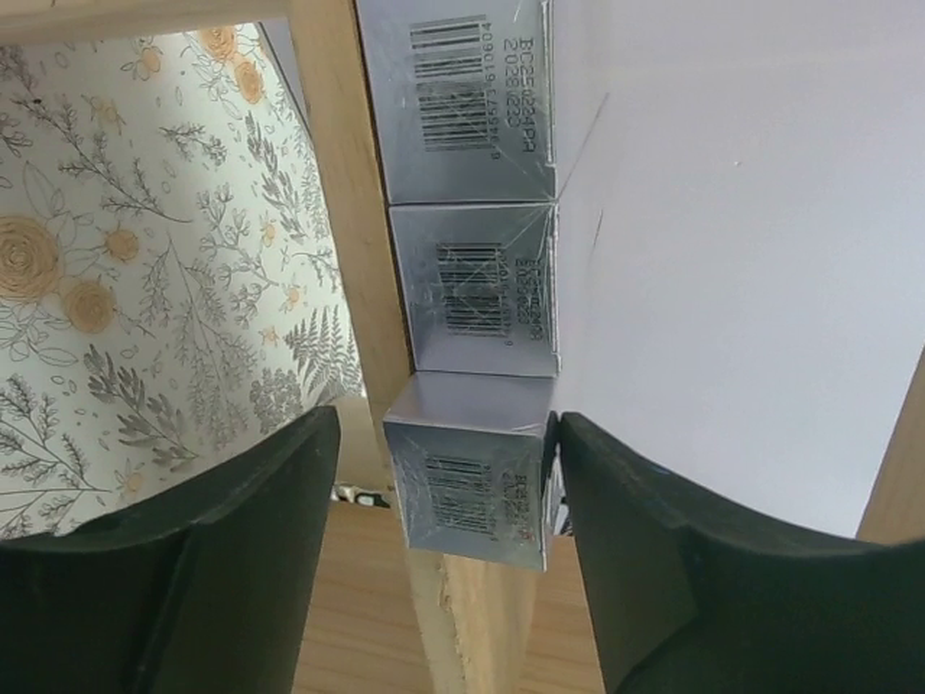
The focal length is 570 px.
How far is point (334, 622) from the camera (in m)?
0.400
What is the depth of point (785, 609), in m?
0.051
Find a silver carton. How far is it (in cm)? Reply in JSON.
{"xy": [470, 437], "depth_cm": 12.9}
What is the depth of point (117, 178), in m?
0.302
